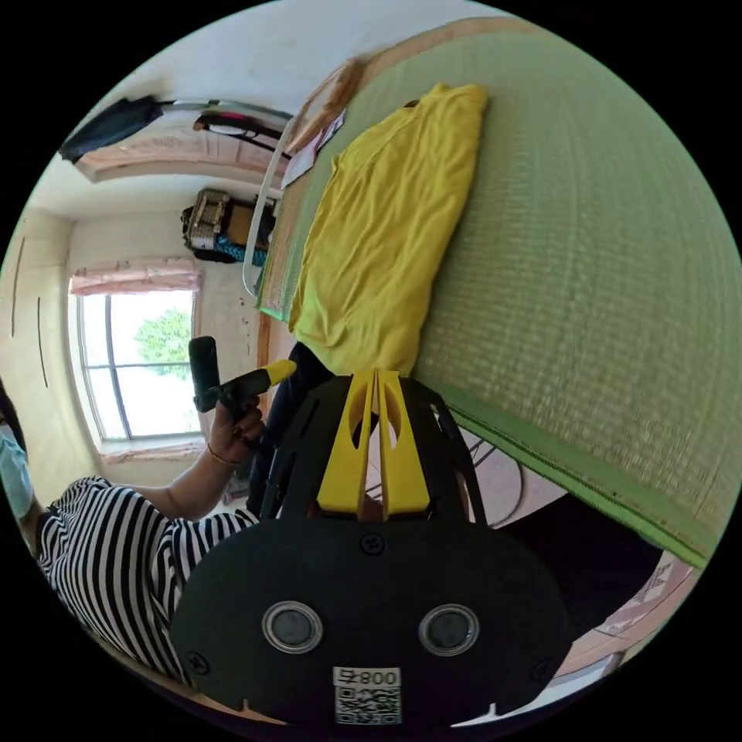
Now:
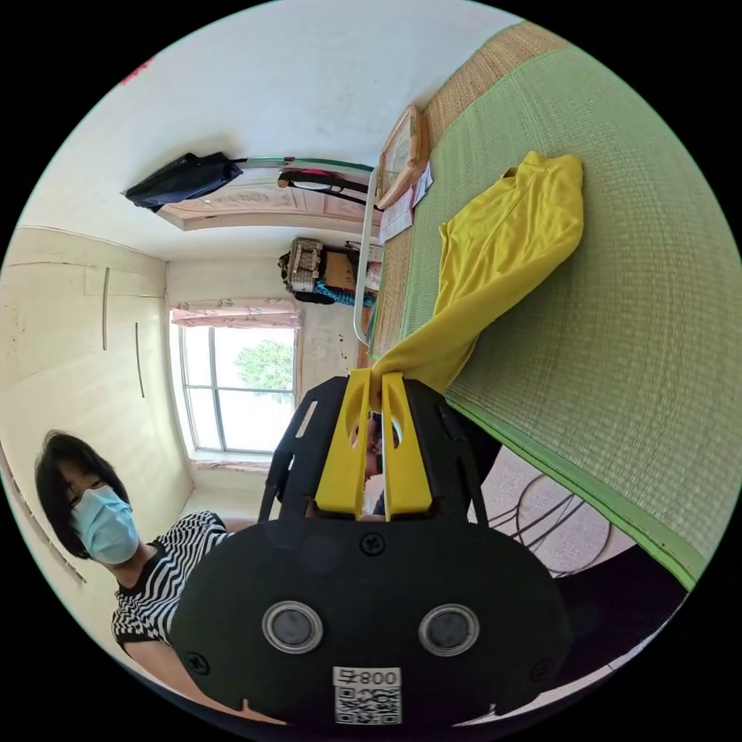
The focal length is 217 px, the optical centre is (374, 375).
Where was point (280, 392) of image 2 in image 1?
[184, 368]
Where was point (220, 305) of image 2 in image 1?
[117, 268]
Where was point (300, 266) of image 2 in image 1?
[202, 219]
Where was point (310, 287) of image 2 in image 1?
[210, 244]
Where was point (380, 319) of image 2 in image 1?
[269, 268]
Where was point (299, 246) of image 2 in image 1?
[204, 197]
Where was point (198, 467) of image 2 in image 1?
[107, 461]
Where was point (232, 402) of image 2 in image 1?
[132, 382]
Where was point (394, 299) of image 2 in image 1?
[283, 244]
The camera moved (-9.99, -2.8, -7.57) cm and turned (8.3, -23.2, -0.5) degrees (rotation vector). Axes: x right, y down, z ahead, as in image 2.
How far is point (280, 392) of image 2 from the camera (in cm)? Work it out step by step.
Same point in image 1: (184, 368)
Lens distortion: too large to triangulate
Estimated depth ≈ 325.0 cm
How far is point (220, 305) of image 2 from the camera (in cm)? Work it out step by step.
Same point in image 1: (117, 268)
Lens distortion: too large to triangulate
Estimated depth ≈ 250.2 cm
